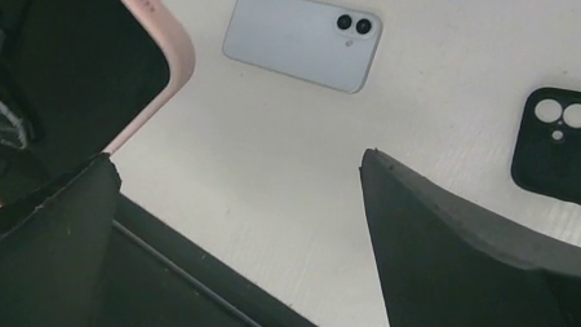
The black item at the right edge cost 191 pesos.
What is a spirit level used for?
It is used to check whether a surface is level or upright.

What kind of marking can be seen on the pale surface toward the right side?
It has faint, thin streaks.

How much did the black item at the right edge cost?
It cost 191 pesos.

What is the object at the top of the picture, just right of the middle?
A phone

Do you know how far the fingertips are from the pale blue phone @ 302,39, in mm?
Estimated at 320 millimeters.

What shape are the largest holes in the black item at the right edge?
The largest holes are round.

